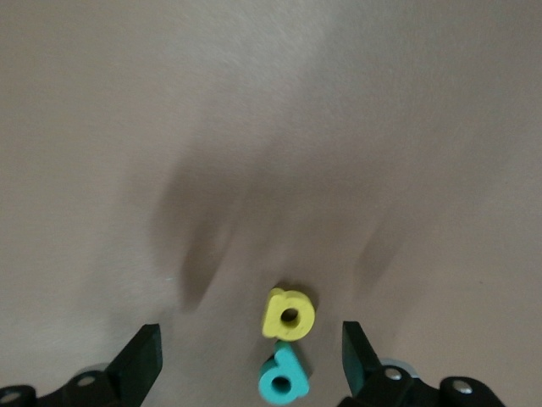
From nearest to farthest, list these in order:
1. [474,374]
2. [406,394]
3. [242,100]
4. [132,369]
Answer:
[406,394]
[132,369]
[242,100]
[474,374]

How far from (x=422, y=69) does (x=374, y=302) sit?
0.12 m

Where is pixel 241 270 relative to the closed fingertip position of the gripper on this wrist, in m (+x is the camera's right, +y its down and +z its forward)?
(-0.006, -0.030, 0.001)

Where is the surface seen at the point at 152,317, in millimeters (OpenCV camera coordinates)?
(-62, 57, 168)

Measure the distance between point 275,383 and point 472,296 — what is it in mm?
118

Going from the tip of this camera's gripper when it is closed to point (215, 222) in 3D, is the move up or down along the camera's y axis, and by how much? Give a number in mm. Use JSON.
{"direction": "up", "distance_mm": 55}

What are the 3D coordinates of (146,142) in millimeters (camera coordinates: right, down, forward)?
(-58, -29, 150)

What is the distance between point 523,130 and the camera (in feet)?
0.53

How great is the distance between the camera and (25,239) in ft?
0.51

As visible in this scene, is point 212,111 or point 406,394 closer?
point 406,394

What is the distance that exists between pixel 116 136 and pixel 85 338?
0.344ft

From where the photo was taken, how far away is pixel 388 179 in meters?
0.16

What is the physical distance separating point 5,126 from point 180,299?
4.40 inches

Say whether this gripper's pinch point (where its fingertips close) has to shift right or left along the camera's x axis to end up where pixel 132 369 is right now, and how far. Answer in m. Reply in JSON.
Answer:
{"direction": "left", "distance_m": 0.042}

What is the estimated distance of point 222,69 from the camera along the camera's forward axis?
14.5 cm

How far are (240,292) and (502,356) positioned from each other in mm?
155

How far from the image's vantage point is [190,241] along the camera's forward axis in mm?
161

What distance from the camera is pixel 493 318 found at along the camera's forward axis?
181 mm

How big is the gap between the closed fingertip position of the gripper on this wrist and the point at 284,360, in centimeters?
2.4

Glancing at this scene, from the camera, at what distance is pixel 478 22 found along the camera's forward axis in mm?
148

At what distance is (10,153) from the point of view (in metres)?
0.15

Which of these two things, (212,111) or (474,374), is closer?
(212,111)

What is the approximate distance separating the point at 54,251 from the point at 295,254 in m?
0.12

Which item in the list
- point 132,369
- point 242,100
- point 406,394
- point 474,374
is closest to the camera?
point 406,394

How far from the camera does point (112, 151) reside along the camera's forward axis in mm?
150

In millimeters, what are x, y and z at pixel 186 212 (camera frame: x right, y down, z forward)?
(-42, 2, 158)

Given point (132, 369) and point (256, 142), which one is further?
point (256, 142)
